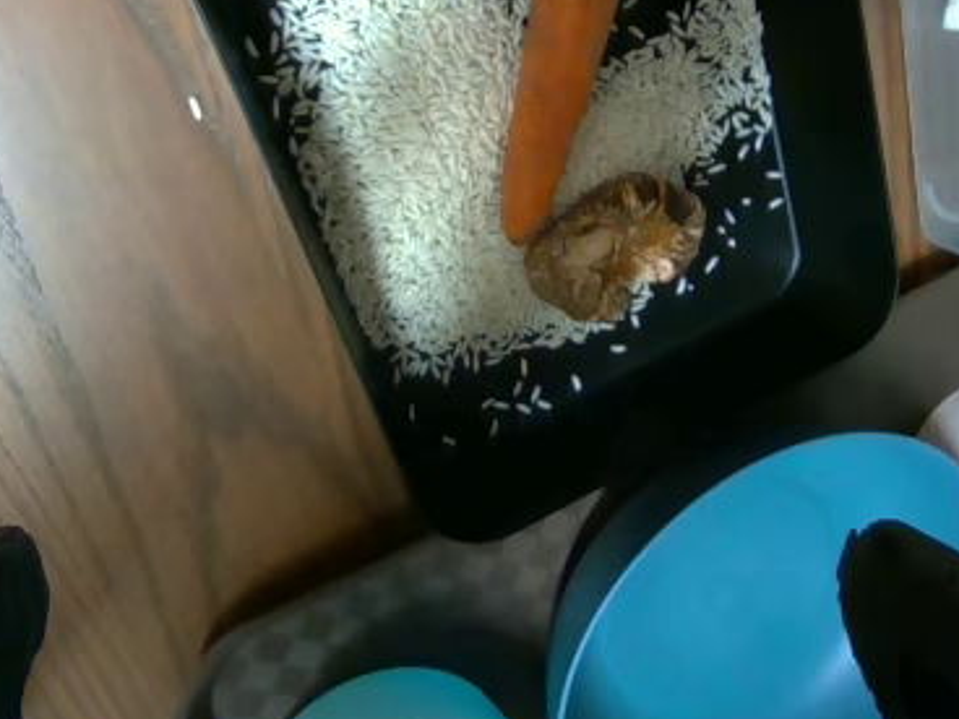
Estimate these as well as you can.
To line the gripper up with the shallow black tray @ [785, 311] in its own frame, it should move 13.2 cm to the right and 8.6 cm down.
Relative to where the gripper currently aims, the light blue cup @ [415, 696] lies 1.1 cm to the left and 19.9 cm down.
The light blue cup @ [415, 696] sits 30.3 cm from the camera.
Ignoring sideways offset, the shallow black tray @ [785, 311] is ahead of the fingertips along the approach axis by 21.8 cm.
